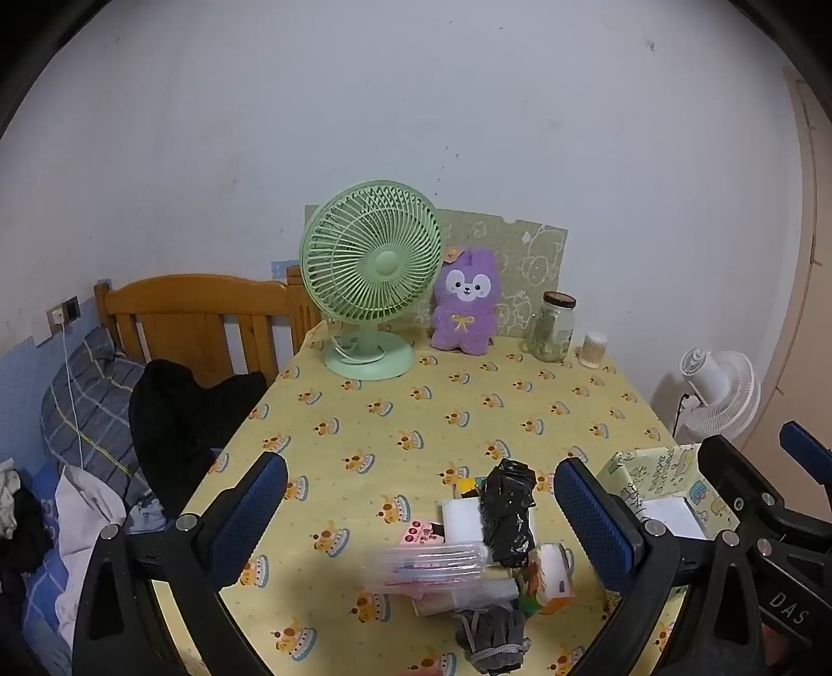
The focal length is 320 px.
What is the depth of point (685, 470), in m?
0.279
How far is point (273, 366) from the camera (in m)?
0.811
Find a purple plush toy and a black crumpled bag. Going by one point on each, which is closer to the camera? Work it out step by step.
Purple plush toy: pixel (465, 303), depth ≈ 62.0 cm
Black crumpled bag: pixel (507, 512), depth ≈ 24.6 cm
Compare the depths: 24.6 < 62.0
Closer to the camera: black crumpled bag
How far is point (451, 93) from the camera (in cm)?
49.5
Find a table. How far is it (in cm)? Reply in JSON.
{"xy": [394, 415], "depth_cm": 46.7}
